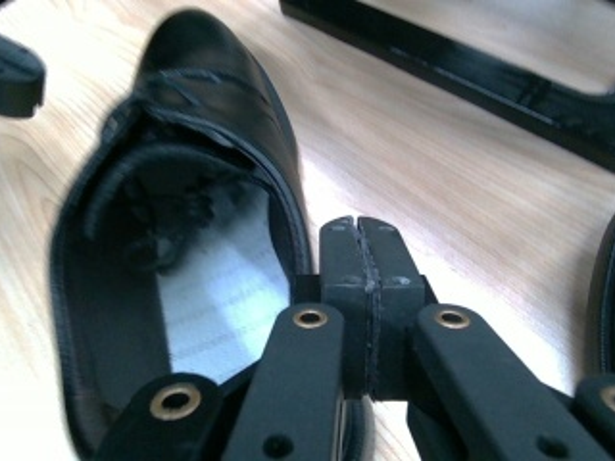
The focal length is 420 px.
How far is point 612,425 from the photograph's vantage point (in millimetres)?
49

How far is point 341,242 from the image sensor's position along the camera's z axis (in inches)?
3.76

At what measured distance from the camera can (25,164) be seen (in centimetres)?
29.5

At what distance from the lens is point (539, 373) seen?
16.8 centimetres

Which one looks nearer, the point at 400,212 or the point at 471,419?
the point at 471,419

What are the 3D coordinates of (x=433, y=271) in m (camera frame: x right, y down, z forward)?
(0.060, 0.020, 0.197)

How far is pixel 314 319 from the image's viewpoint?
0.073 meters

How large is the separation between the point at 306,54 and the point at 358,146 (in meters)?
0.092

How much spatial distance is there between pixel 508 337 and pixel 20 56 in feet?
0.785

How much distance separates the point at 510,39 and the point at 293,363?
0.897 ft

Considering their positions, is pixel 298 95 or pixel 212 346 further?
pixel 298 95

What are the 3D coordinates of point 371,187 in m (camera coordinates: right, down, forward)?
(0.035, -0.024, 0.227)

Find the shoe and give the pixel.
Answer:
(204, 123)

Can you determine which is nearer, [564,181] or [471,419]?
[471,419]

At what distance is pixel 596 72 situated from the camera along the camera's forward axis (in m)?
0.231

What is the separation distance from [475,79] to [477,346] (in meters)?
0.213

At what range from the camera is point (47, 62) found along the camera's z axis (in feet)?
1.149

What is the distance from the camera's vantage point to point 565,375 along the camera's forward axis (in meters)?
0.165
